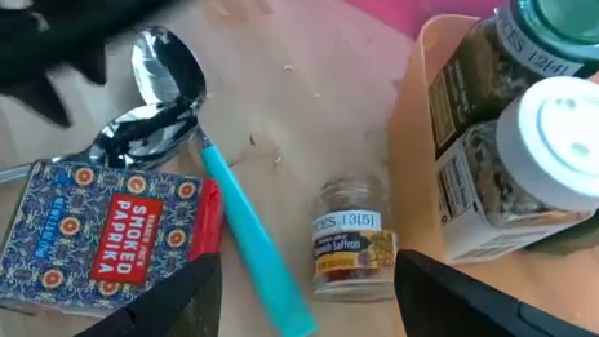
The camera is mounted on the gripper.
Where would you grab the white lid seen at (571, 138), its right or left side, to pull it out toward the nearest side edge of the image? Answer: Right
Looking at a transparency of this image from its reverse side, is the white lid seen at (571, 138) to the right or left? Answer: Left
